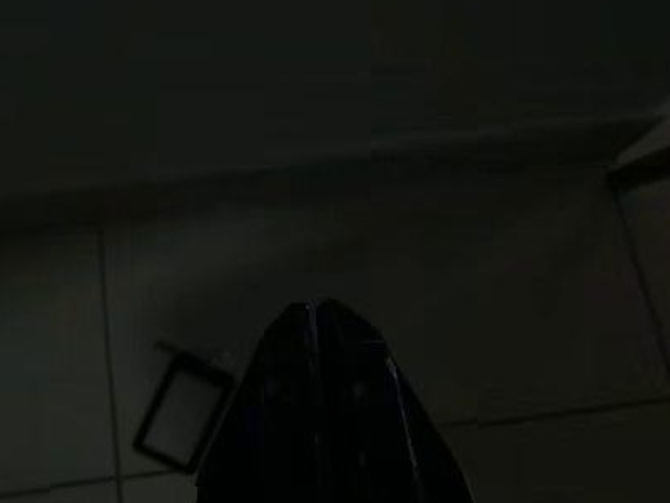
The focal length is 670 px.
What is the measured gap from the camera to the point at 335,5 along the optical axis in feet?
1.47

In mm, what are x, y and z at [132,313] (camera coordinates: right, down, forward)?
(-213, 65, 689)

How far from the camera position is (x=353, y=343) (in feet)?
0.28

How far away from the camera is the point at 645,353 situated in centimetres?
77.4

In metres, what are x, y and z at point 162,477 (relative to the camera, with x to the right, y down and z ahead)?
(-0.168, 0.221, 0.642)

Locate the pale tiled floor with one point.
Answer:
(398, 279)

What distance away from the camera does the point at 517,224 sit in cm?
80.4

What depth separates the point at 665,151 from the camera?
75.9 cm

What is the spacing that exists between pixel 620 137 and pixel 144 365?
58.0 centimetres

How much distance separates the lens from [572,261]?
2.615 ft

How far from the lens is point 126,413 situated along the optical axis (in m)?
0.65

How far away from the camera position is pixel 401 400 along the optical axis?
0.265ft
